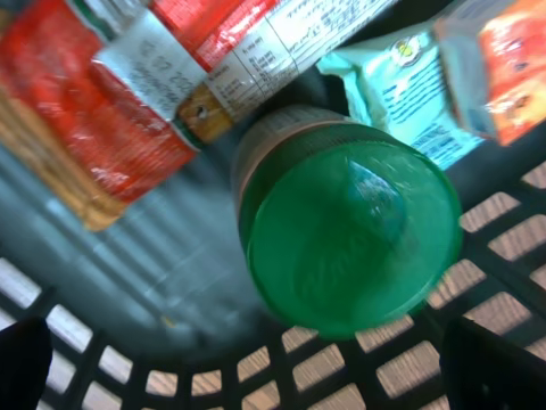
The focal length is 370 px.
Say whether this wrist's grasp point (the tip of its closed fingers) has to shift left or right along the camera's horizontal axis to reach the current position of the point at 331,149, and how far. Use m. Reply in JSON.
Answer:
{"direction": "right", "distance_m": 0.026}

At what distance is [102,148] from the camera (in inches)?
5.49

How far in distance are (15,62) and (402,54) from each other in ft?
0.481

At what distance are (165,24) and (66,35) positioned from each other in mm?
38

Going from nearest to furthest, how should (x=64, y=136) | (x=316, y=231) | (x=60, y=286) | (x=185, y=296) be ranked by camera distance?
(x=316, y=231) → (x=64, y=136) → (x=60, y=286) → (x=185, y=296)

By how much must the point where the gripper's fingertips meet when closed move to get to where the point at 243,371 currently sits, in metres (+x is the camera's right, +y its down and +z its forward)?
(-0.007, 0.059, 0.109)

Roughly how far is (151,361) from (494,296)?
6.92 inches

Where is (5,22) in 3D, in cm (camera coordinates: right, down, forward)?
(-10.4, -7.1, 13.3)

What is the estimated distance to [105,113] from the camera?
0.134 meters

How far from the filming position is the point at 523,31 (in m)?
0.128

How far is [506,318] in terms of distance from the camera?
0.152 meters

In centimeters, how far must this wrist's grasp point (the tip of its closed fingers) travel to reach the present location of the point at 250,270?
2.3

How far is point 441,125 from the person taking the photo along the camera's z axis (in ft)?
0.561

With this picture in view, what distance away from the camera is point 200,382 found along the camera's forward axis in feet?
0.676

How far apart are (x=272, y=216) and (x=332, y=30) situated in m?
0.083

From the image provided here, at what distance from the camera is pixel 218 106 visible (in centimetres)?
14.5

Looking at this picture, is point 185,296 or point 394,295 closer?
point 394,295

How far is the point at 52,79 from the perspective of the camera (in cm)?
12.9

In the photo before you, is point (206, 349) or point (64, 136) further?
point (206, 349)

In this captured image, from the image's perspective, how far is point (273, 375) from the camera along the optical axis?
192mm

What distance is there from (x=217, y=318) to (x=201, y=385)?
37 millimetres

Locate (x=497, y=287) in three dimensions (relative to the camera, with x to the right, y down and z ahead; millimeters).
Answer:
(93, 35, 162)

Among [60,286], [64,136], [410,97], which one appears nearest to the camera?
[64,136]

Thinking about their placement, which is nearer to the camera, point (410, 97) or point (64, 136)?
point (64, 136)

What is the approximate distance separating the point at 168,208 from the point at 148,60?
82 millimetres

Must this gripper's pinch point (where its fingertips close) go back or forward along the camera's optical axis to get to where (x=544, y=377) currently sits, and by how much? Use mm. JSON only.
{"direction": "back", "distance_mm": 28}

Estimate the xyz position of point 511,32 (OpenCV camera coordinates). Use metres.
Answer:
(0.077, -0.056, 0.127)
